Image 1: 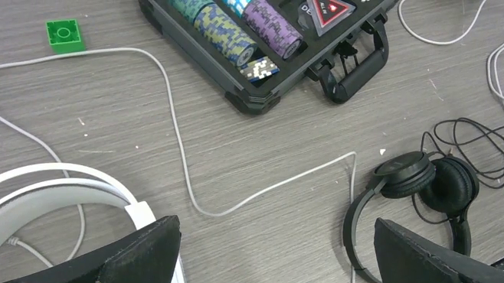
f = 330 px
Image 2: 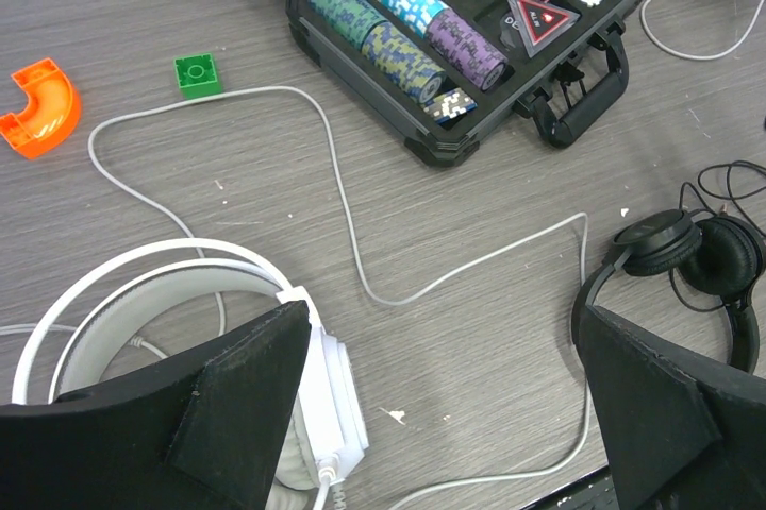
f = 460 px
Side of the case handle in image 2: right.
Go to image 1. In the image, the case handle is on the right.
